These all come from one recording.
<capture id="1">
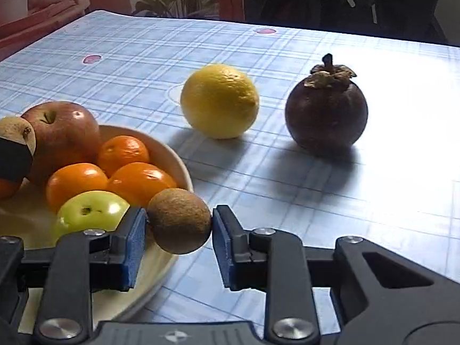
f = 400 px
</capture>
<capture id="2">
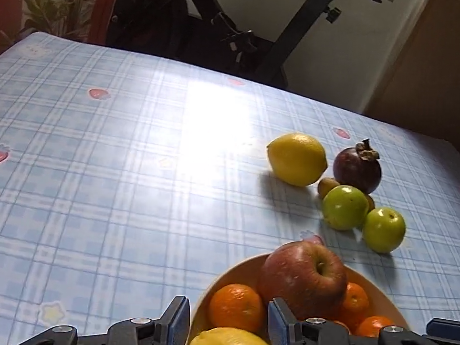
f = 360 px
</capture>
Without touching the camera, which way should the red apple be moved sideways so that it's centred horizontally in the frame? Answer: Left
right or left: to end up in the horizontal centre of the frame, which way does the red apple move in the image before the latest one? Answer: Right
